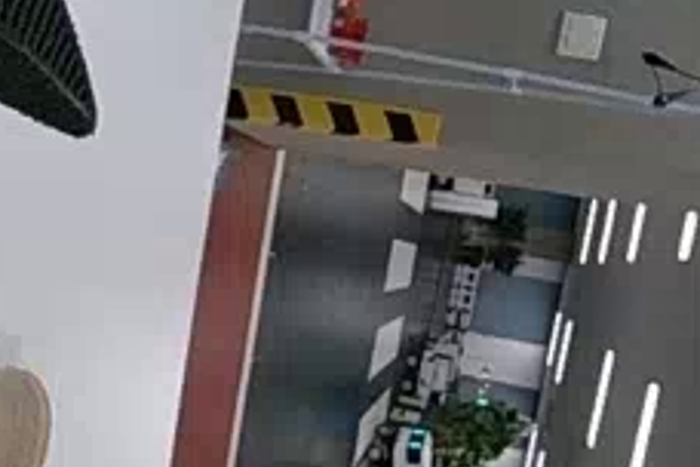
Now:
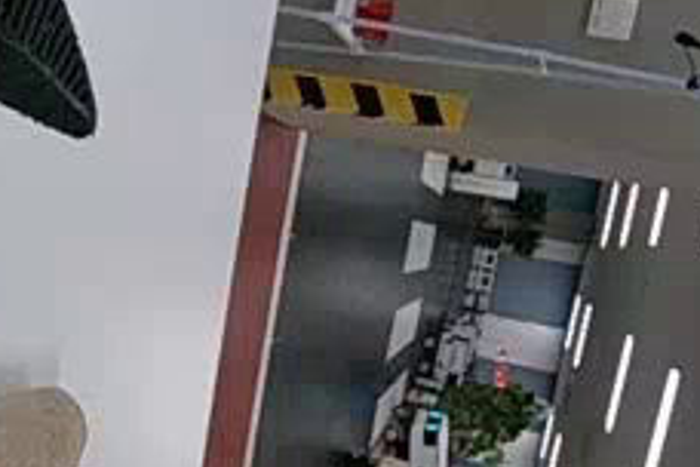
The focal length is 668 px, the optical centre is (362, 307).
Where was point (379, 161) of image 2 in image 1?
[357, 179]
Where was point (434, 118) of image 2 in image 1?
[409, 135]
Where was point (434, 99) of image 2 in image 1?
[409, 117]
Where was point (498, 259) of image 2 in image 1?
[480, 277]
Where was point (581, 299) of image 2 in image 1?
[562, 316]
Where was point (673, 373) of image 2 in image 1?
[653, 388]
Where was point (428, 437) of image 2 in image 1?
[411, 456]
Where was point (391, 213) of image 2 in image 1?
[371, 231]
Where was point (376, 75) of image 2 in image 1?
[351, 93]
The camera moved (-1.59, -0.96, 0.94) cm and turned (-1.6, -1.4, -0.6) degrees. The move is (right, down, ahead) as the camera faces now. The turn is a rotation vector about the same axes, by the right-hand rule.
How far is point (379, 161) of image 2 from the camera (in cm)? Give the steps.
Same point in image 1: (357, 179)
Lens distortion: small
Corrected for the turn = (357, 179) rotated by (1.6, 1.4, 0.6) degrees = (375, 160)
Parallax in x = 375 - 379 = -4 px, too small to triangulate
Depth by eye ≈ 477.3 cm
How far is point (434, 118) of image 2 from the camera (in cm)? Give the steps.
Same point in image 1: (409, 135)
Lens distortion: small
Corrected for the turn = (409, 135) rotated by (1.6, 1.4, 0.6) degrees = (428, 115)
Parallax in x = 428 - 434 = -6 px, too small to triangulate
Depth by eye ≈ 204.3 cm
